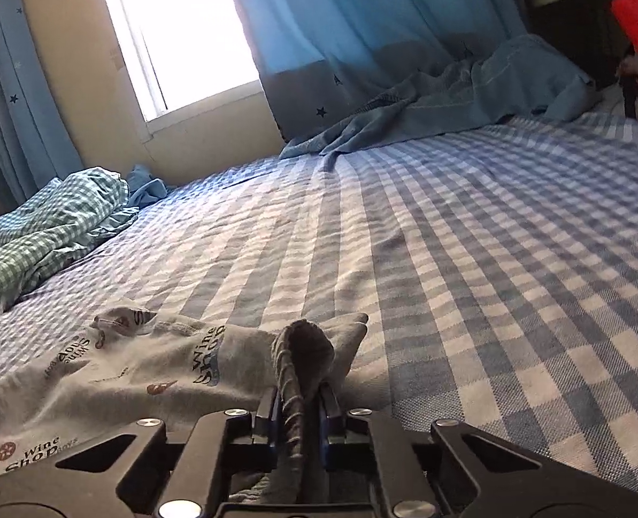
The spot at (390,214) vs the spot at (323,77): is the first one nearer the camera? yes
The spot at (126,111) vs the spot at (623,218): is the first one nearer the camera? no
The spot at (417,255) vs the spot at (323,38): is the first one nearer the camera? yes
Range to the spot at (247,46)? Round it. 47 inches
